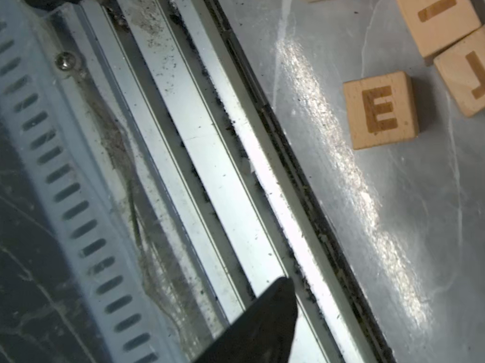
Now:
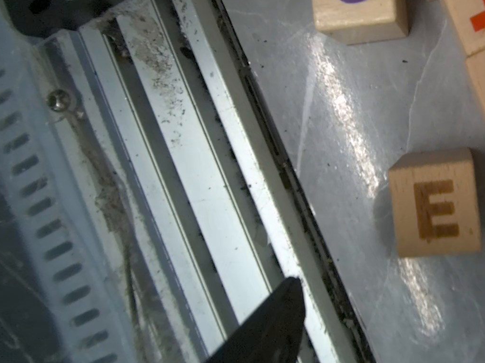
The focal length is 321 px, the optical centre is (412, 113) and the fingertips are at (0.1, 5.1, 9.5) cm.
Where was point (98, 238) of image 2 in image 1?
[103, 177]
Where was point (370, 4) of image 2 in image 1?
out of view
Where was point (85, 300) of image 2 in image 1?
[92, 232]
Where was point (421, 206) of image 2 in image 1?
[368, 108]
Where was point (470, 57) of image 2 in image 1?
out of view
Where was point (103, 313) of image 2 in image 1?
[109, 241]
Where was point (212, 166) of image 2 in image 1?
[201, 108]
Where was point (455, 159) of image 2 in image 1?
[393, 74]
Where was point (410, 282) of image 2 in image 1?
[369, 187]
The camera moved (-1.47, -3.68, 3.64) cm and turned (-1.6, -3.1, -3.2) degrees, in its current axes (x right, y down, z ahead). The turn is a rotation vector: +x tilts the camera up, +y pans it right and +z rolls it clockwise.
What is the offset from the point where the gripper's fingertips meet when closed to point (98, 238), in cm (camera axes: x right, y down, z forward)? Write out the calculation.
In image 1: (103, 177)
Lens distortion: small
With the camera's turn undone = (103, 177) rotated by (1.6, 3.1, 3.2) degrees = (133, 149)
Disparity in y = 149 - 238 = -89 px
Pixels from centre = 149 - 113 = 36 px
Depth = (focal length * move down - pixels from centre * move ahead) / disparity = (321 * (-3.68) - 36 * 3.64) / (-89) = (-1181.28 - 131.04) / (-89) = -1312.32 / (-89) = 14.7 cm
Right of the camera: about -14.5 cm
Down from the camera: about 5.4 cm
From the fingertips = (right, down, depth) - fingertips = (-14.5, 5.4, 14.7) - (0.1, 5.1, 9.5) = (-14.6, 0.3, 5.2) cm
Would closing now pinch that exact spot? no
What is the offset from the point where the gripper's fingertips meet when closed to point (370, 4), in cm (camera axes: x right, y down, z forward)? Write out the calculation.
In image 1: out of view, so can't triangulate
Depth: about 10.9 cm
Right of the camera: about -1.4 cm
Down from the camera: about -3.5 cm
From the fingertips = (right, down, depth) - fingertips = (-1.4, -3.5, 10.9) - (0.1, 5.1, 9.5) = (-1.5, -8.6, 1.4) cm
Would closing now pinch that exact spot? no
